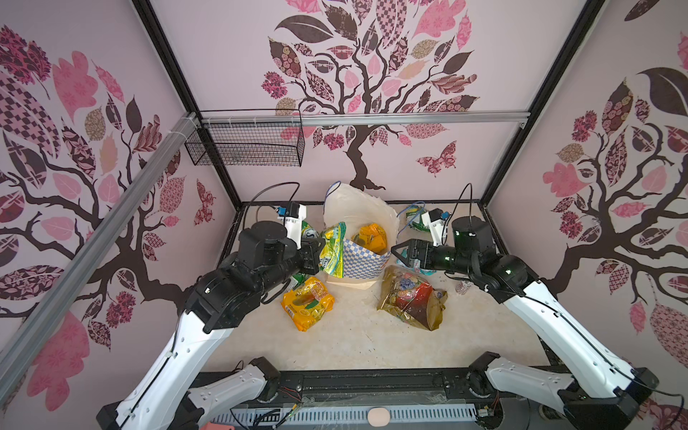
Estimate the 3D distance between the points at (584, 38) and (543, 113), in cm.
21.6
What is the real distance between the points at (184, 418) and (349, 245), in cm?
51.9
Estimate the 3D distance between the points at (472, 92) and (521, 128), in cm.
25.0
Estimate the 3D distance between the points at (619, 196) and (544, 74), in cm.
46.3
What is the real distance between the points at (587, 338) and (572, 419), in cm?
15.2
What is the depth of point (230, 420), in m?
0.718
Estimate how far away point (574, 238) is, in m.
0.783
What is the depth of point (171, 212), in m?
0.824
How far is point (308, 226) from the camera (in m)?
0.666
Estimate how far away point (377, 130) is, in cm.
100.5
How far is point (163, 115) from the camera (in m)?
0.756
